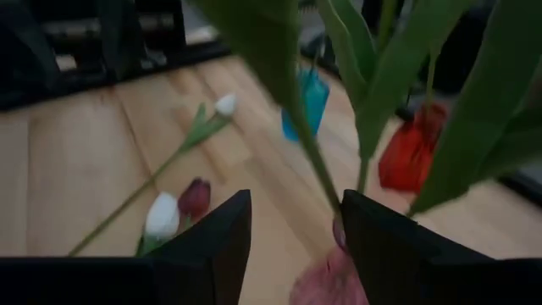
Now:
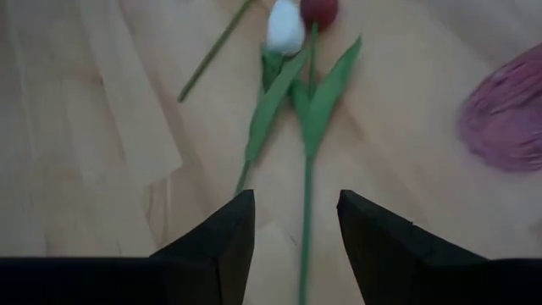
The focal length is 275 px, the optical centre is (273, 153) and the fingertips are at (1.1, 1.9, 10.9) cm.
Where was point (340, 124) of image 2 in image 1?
out of view
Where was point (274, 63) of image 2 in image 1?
[150, 244]
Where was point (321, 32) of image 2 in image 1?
[195, 220]
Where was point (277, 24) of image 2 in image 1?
[156, 215]
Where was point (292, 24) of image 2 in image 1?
[169, 215]
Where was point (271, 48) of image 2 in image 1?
[149, 233]
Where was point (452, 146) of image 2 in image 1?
out of view
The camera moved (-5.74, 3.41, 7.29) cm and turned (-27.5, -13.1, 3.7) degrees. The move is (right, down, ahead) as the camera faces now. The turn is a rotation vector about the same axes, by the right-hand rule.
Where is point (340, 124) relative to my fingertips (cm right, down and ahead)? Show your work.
Match in image 1: out of view, so can't triangulate
Estimated depth ≈ 21.9 cm
Right of the camera = (x − centre x) × depth ÷ focal length = (340 − 273) × 21.9 ÷ 275 = 5.3 cm
Down from the camera = (y − centre y) × depth ÷ focal length = (124 − 153) × 21.9 ÷ 275 = -2.3 cm
From the fingertips = (right, down, depth) − fingertips = (5.3, -2.3, 21.9) − (1.1, 1.9, 10.9) = (4.2, -4.2, 11.0) cm
Is that point where the fingertips would close? no
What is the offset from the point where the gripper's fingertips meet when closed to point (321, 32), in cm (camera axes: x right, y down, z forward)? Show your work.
Match in image 1: (195, 220)
Lens distortion: small
With the camera's turn undone = (195, 220) rotated by (27.5, 13.1, -3.7) degrees = (261, 88)
Disparity in x = 261 − 321 = -60 px
Pixels from centre = 261 − 273 = -12 px
Depth = (focal length × move right − pixels from centre × move ahead) ÷ disparity = (275 × (-5.74) − (-12) × 7.29) ÷ (-60) = (-1578.5 − (-87.48)) ÷ (-60) = -1491.02 ÷ (-60) = 24.9 cm
Right of the camera = (x − centre x) × depth ÷ focal length = (321 − 273) × 24.9 ÷ 275 = 4.3 cm
Down from the camera = (y − centre y) × depth ÷ focal length = (32 − 153) × 24.9 ÷ 275 = -11.0 cm
From the fingertips = (right, down, depth) − fingertips = (4.3, -11.0, 24.9) − (1.1, 1.9, 10.9) = (3.2, -12.9, 14.0) cm
Is that point where the fingertips would close? no
